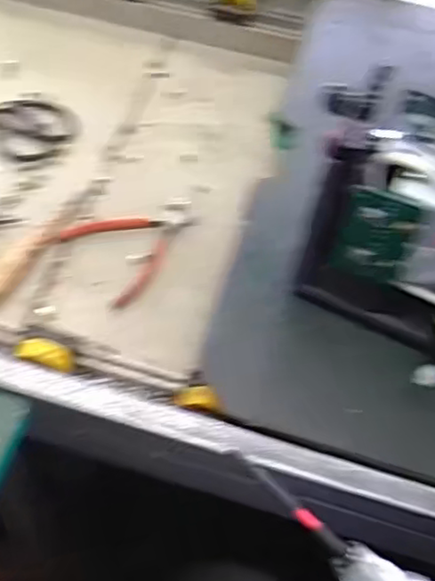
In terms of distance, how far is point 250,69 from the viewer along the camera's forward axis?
0.841 m

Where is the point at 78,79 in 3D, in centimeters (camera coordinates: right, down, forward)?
(-17.4, -25.9, 82.7)

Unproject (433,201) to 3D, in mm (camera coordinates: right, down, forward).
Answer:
(148, -60, 468)

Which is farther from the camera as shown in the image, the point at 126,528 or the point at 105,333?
the point at 126,528

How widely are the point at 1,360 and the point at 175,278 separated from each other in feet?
0.622

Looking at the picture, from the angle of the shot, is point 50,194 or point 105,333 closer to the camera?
point 105,333

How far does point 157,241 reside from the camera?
70.0cm

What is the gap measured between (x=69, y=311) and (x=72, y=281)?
1.41 inches

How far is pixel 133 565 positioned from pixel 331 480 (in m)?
0.416

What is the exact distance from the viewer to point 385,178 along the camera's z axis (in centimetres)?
48.8

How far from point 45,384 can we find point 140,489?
316 millimetres

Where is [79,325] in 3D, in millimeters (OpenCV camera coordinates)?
(-139, 36, 655)

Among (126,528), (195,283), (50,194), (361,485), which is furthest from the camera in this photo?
(126,528)

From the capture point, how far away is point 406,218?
47.8cm

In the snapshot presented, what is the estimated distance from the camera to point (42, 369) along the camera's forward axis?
0.528 m

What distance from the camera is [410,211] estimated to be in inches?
18.54

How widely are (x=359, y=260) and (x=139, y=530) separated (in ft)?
1.535

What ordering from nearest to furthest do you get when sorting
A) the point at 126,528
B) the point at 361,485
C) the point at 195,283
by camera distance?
the point at 361,485, the point at 195,283, the point at 126,528

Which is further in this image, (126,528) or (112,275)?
(126,528)

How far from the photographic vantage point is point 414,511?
0.486m

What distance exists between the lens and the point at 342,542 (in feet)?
1.112

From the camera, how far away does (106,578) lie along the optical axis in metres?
0.833

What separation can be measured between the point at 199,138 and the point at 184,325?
253 millimetres
